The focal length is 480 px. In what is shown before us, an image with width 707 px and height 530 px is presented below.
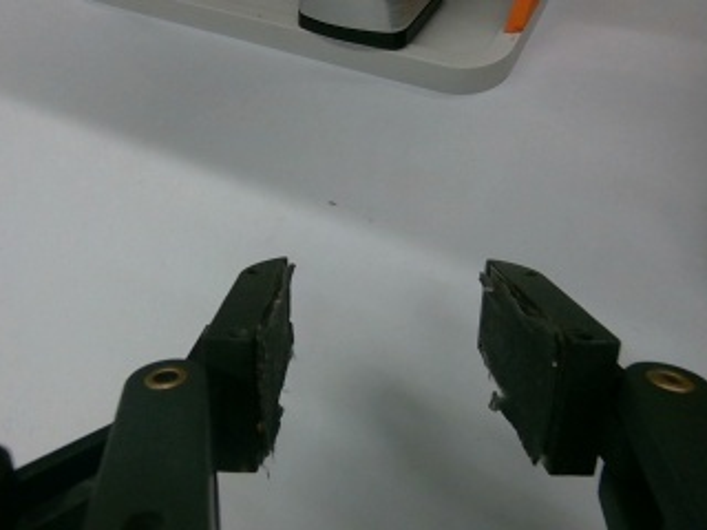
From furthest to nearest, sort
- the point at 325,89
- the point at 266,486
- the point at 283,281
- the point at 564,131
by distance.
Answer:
the point at 325,89, the point at 564,131, the point at 266,486, the point at 283,281

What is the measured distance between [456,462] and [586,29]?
7.63 inches

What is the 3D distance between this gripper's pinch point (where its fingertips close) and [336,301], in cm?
3.4

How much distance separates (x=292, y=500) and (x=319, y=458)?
0.037ft

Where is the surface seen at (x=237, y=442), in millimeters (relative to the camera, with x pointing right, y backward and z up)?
(-18, -72, -27)

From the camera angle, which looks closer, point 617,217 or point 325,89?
point 617,217

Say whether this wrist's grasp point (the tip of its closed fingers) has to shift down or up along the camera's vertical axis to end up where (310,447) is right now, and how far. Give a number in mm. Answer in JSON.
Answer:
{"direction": "down", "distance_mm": 40}

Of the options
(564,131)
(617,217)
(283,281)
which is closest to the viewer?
(283,281)

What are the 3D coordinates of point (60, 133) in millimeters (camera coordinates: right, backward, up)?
(-120, -194, 54)

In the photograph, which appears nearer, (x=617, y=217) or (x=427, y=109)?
(x=617, y=217)

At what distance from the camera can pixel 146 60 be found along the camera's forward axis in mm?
218

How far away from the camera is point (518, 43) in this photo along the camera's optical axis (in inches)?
7.60

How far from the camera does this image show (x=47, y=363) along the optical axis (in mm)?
138

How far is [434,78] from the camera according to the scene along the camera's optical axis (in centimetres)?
19.1

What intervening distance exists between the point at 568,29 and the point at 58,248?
22.4 cm

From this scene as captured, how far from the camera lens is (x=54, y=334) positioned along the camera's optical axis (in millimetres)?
143

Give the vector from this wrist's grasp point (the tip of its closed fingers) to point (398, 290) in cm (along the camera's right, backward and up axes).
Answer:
(0.7, -3.3, -0.1)

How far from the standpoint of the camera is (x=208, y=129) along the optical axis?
19.0cm

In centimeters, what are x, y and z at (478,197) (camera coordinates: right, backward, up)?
(4.2, -16.3, 2.3)

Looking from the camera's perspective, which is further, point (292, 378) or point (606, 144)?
point (606, 144)

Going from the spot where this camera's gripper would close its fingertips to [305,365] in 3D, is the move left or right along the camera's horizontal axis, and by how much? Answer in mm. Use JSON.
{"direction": "left", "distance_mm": 20}

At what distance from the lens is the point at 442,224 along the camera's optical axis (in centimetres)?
15.8

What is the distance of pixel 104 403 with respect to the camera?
5.14 inches

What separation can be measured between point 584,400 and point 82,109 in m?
0.217

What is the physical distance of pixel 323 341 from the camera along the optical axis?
13.7 cm

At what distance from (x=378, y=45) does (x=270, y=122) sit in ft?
0.175
